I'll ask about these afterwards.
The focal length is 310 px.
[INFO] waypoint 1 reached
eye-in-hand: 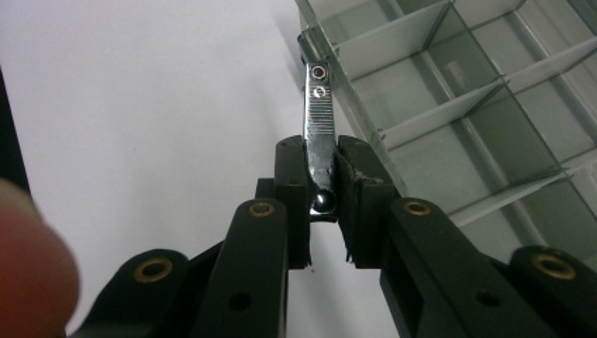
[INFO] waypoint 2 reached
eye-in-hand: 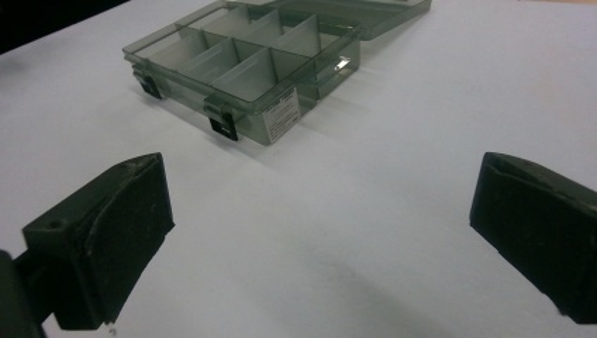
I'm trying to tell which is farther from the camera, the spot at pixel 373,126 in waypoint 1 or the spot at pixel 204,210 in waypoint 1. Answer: the spot at pixel 204,210 in waypoint 1
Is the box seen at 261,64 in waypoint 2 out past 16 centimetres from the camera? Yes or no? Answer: yes
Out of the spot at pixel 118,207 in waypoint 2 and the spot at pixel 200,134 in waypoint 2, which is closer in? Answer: the spot at pixel 118,207 in waypoint 2
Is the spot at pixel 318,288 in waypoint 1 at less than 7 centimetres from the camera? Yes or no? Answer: no
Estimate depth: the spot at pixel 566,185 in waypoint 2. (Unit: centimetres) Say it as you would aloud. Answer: seven centimetres
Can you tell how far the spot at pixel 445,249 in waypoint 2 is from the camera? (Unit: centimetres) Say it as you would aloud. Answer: fifteen centimetres
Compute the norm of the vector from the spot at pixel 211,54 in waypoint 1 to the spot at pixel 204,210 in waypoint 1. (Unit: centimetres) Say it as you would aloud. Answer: ten centimetres
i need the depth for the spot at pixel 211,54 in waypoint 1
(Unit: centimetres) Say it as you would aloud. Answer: twenty centimetres
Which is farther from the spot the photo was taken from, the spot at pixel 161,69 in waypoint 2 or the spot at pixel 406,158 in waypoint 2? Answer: the spot at pixel 161,69 in waypoint 2
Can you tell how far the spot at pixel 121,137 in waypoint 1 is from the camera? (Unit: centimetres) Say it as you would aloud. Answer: nineteen centimetres
